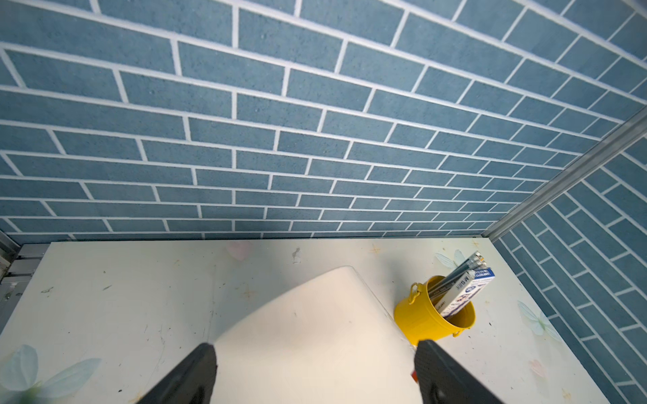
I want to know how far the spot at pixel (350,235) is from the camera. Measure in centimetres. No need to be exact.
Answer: 62cm.
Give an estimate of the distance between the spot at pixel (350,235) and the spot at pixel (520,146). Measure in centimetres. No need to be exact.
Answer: 42cm.
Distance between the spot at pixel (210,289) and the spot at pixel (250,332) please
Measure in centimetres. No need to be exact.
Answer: 28cm.
